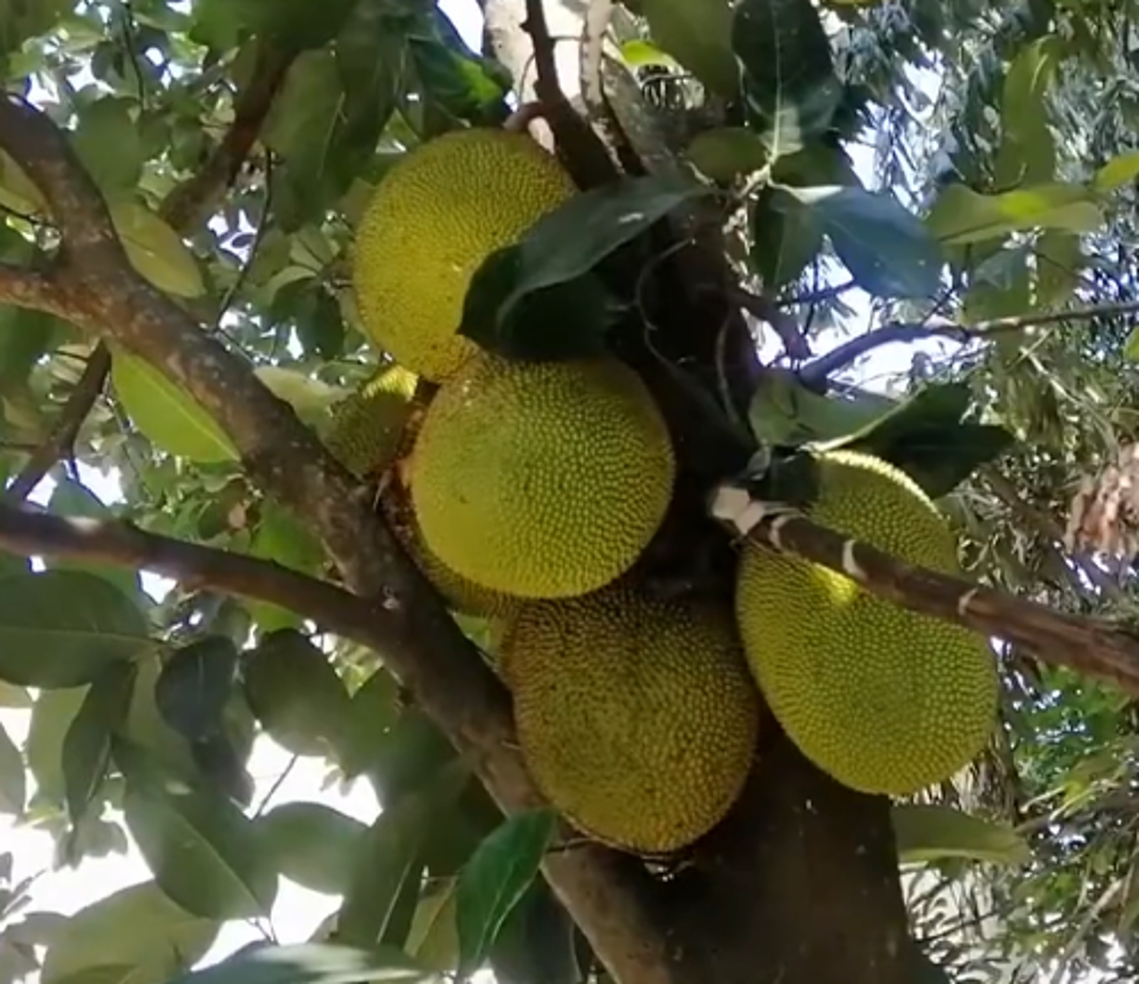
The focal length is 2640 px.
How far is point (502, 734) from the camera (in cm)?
246.1
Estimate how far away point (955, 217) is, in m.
2.59
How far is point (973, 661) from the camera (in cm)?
250.0
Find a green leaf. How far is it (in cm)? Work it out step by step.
Pixel: (595, 228)
Endpoints: (500, 308), (689, 176)
Span in pixels = sqrt((689 - 500)**2 + (308 - 176)**2) = 231 px
True span ~ 20.4 cm
Depth = focal length * true span / span in pixels = 2640 * 20.4 / 231 = 233.1 cm
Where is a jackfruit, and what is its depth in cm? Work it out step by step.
Pixel: (869, 643)
Endpoints: (818, 456), (910, 793)
Span in pixels = sqrt((910 - 818)**2 + (793 - 456)**2) = 349 px
True span ~ 32.4 cm
Depth = focal length * true span / span in pixels = 2640 * 32.4 / 349 = 245.1 cm
